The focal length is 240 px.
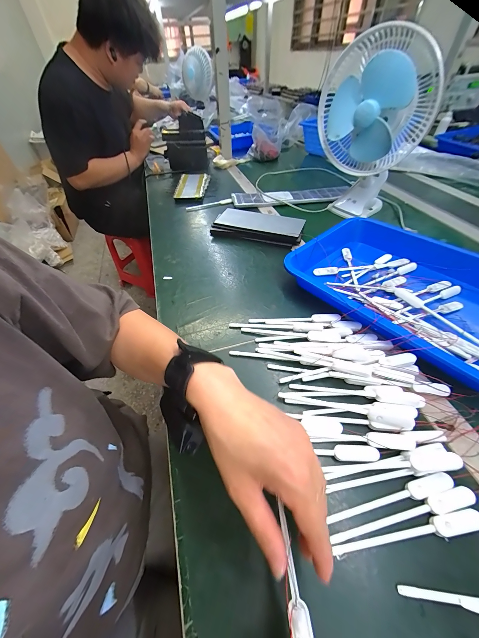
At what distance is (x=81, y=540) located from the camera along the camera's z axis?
8.02 inches

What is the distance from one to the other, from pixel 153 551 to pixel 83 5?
1450 mm

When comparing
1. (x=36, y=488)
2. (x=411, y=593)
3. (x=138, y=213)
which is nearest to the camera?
(x=36, y=488)

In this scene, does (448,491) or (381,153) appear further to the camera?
(381,153)

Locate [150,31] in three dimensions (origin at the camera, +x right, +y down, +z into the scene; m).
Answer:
(-0.300, -0.965, 0.786)

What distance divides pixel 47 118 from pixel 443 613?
1.48m

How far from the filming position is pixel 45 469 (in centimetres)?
18.4

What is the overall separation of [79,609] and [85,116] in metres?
1.21

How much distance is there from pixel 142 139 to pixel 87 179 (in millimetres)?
275

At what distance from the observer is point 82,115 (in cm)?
81.2

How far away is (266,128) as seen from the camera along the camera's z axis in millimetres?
986

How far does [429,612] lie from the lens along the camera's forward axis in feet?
0.64

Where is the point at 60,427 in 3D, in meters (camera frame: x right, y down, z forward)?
(-0.156, 0.095, 0.206)

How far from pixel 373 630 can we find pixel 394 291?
0.40m

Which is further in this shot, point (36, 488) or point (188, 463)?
point (188, 463)

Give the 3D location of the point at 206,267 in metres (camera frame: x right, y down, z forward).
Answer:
(-0.069, -0.107, 0.494)

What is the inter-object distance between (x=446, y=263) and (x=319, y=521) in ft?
1.61

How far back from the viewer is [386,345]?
1.104ft

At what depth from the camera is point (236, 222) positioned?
561 mm

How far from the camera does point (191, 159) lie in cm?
85.5

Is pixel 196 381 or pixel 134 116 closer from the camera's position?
pixel 196 381

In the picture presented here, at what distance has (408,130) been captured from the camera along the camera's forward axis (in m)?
0.47

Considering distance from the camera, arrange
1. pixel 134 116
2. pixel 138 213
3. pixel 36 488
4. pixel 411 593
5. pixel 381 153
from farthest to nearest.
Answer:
pixel 134 116 → pixel 138 213 → pixel 381 153 → pixel 411 593 → pixel 36 488
